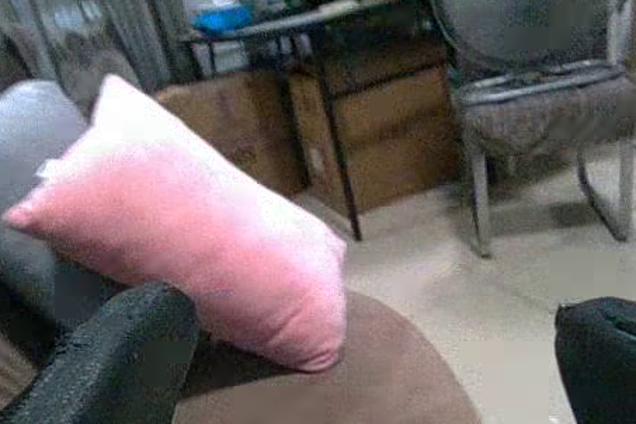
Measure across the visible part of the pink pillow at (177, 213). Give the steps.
True size ≈ 35.1 cm
Opposite edges: (66, 153), (344, 303)
Size in pixels = √((344 − 66)² + (303 − 153)²) = 316 px
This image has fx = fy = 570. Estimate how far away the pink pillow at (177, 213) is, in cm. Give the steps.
Distance from the camera = focal length × true size / size in pixels = 570 × 35.1 / 316 = 63.3 cm
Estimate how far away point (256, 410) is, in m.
0.637
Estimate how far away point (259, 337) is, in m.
0.633
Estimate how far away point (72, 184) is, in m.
0.576
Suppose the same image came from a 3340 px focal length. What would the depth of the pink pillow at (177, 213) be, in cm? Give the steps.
Distance from the camera = focal length × true size / size in pixels = 3340 × 35.1 / 316 = 371.0 cm
